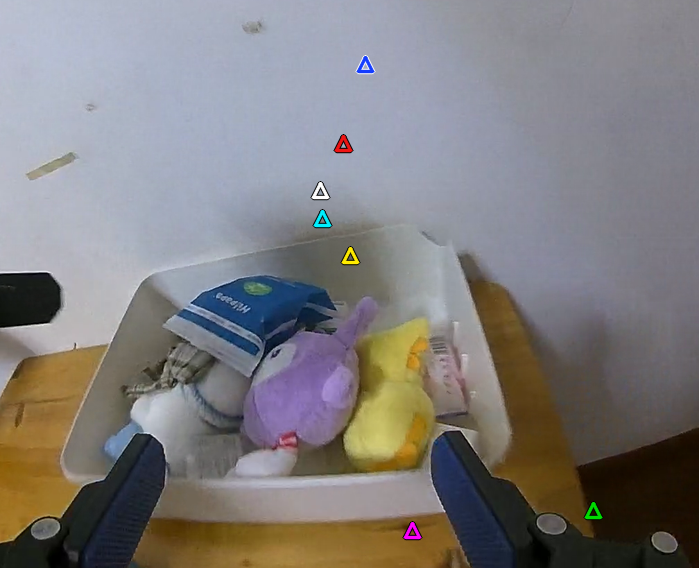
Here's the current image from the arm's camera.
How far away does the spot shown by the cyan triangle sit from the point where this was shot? Approx. 350 millimeters
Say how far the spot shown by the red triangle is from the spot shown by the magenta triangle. Approx. 269 millimeters
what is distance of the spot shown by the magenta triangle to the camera Approx. 224 millimeters
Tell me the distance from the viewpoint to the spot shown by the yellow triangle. Approx. 366 millimeters
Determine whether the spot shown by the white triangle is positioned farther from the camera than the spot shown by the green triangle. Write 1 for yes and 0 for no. 0
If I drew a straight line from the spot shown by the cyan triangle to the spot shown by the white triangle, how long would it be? Approx. 26 millimeters
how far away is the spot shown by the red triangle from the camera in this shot Approx. 311 millimeters
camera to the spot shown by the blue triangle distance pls Approx. 273 millimeters
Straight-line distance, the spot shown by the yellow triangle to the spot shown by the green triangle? Approx. 810 millimeters
